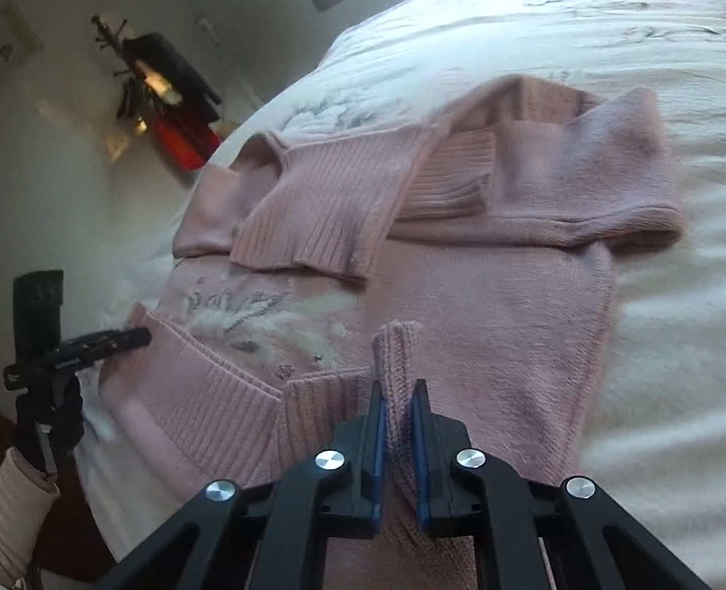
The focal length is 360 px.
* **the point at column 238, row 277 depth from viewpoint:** 32.3 cm
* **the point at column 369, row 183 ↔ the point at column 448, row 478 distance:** 23.9 cm
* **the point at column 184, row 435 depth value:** 22.9 cm
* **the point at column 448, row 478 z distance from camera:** 7.4 cm
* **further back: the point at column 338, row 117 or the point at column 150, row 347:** The point at column 338, row 117
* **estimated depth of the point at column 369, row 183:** 27.3 cm
